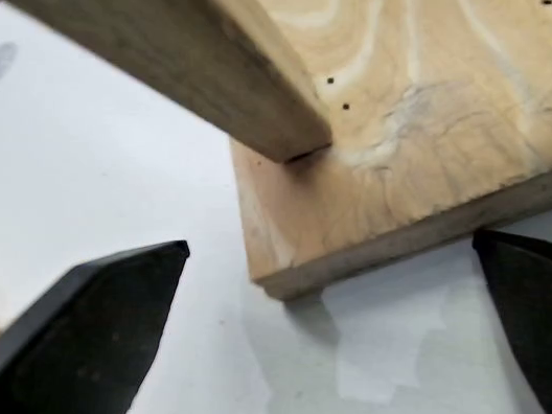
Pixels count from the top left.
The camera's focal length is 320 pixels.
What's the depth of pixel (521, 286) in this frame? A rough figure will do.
0.07 metres
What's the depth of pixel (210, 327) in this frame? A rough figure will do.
0.11 metres
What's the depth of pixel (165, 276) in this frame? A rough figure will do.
0.09 metres
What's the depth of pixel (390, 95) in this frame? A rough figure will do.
0.10 metres
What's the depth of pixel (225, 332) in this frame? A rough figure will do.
0.11 metres
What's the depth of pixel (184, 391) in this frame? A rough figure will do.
0.11 metres
